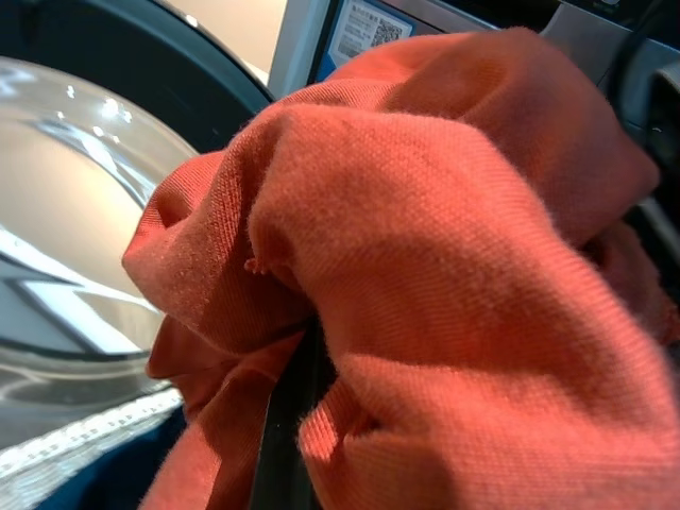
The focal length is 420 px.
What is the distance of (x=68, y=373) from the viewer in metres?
0.33

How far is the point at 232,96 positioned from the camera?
0.28m

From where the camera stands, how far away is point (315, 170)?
66 millimetres

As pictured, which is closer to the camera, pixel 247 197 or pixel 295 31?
pixel 247 197

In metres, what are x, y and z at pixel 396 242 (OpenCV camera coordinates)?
(0.009, -0.002, 0.060)

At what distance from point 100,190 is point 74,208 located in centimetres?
2.2

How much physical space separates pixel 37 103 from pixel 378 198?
297mm

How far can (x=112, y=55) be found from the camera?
25.8cm

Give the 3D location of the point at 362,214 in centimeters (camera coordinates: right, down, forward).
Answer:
(0.4, -0.7, 6.2)

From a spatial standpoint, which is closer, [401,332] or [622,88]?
[401,332]

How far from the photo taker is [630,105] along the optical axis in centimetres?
25.5

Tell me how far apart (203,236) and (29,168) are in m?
0.27

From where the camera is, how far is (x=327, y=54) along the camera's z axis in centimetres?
33.2

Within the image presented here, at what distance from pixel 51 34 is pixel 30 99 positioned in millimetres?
44

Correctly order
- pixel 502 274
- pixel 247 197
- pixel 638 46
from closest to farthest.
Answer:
pixel 502 274
pixel 247 197
pixel 638 46

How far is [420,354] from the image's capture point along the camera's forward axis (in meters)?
0.06

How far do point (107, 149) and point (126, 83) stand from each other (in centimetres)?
4.8

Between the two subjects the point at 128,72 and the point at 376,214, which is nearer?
the point at 376,214

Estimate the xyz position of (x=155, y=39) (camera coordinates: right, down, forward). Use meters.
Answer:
(-0.113, -0.137, 0.257)

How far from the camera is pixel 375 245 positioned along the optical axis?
0.06 m

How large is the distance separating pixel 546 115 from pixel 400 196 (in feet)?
0.12

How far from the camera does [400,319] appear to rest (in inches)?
2.52

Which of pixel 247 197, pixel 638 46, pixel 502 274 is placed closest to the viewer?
pixel 502 274
